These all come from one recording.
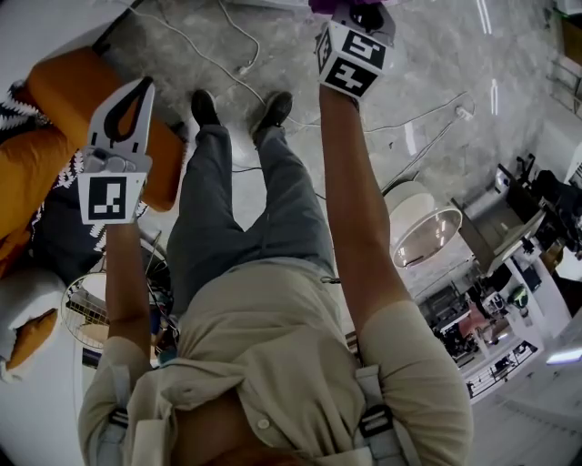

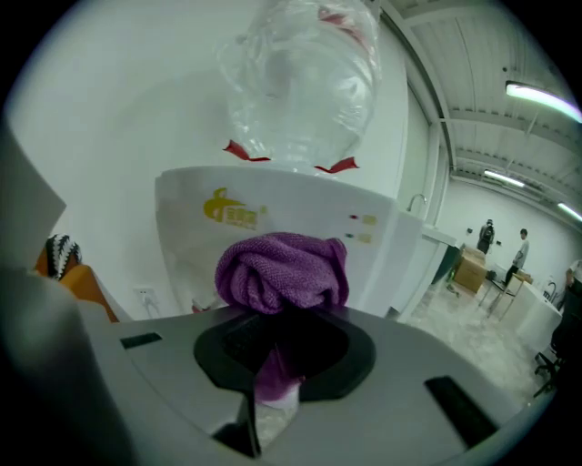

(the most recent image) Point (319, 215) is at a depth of 9.1 centimetres.
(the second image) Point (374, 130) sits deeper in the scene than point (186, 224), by 52.6 centimetres.
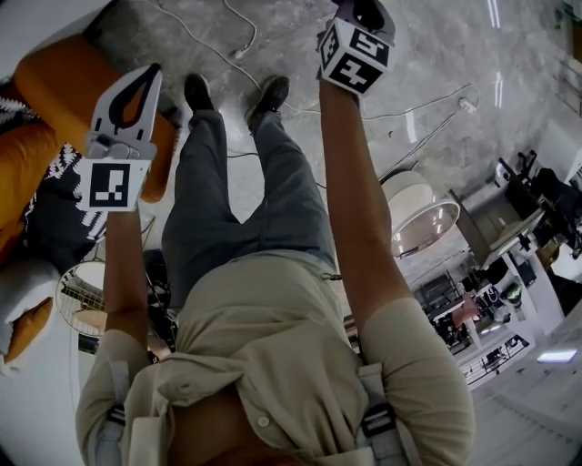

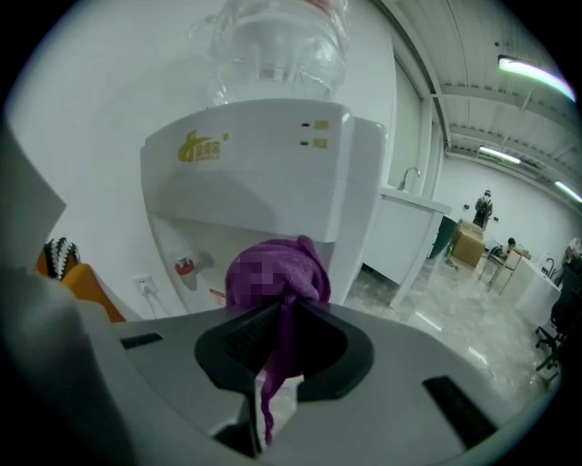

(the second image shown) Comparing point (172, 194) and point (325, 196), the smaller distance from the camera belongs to point (325, 196).
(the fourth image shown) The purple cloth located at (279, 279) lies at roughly 9.9 centimetres from the camera.
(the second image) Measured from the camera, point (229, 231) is 10.9 centimetres away.
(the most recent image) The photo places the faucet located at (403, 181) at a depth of 111.0 centimetres.
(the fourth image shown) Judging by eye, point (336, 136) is 7.9 centimetres from the camera.
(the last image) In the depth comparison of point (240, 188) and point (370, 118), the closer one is point (240, 188).
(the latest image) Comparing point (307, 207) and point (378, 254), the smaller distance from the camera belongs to point (307, 207).
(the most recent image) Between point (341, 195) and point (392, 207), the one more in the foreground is point (341, 195).
